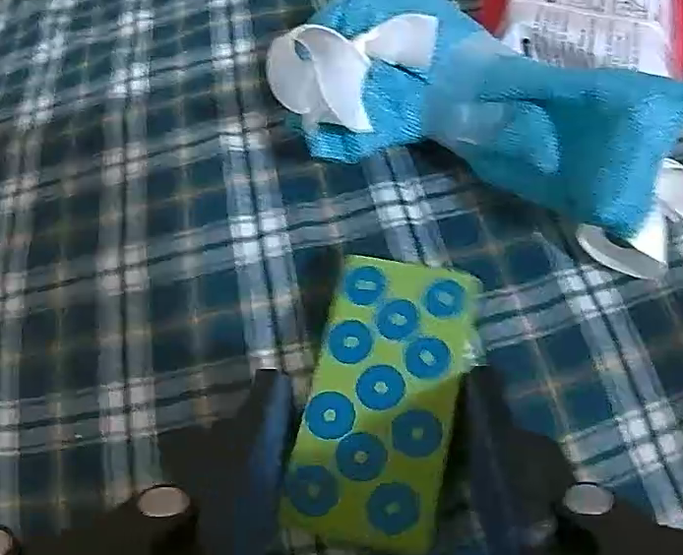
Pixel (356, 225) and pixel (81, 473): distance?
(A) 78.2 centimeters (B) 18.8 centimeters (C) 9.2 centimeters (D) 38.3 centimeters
(C)
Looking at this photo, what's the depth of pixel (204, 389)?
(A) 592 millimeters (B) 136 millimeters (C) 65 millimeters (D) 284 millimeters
(B)
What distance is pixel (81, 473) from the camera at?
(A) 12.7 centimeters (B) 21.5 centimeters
(A)
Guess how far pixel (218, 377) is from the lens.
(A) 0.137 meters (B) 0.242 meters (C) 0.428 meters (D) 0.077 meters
(A)
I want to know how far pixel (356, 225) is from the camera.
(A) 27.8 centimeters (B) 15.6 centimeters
(B)
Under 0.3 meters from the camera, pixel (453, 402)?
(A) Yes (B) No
(A)
